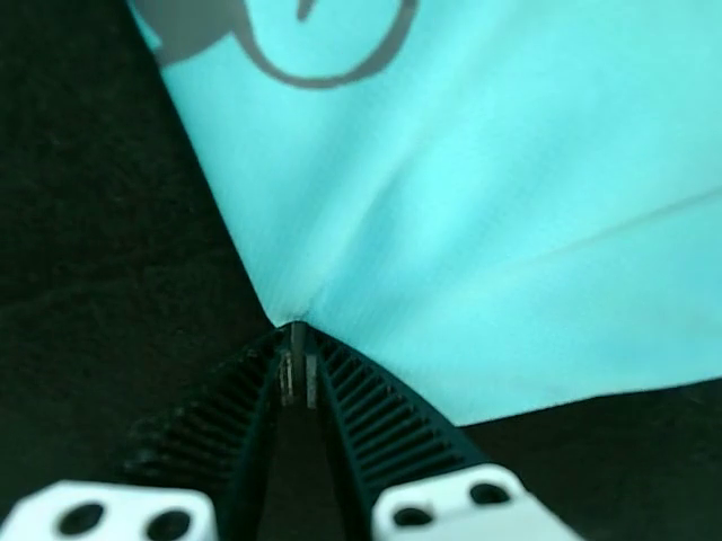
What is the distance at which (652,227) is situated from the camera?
0.126 metres

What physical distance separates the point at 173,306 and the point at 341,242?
0.045 m

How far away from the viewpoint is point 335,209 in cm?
12.1

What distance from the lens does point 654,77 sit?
0.110m

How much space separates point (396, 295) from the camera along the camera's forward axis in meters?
0.129

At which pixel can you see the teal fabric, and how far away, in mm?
(509, 224), 124 mm

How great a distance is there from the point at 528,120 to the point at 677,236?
0.162ft

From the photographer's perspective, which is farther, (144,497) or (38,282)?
(38,282)

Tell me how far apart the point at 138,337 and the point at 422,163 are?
0.083 metres

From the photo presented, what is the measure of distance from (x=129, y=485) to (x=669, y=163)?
128 millimetres

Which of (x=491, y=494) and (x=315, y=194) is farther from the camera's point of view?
(x=315, y=194)

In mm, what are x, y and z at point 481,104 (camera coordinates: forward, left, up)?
(113, -29, 35)

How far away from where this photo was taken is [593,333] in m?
0.134

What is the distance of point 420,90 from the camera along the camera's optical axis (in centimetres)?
11.0

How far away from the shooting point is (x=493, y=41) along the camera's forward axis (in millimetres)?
106

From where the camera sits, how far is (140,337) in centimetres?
13.2

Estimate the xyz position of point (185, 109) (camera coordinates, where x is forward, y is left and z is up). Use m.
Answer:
(0.110, 0.035, 0.033)
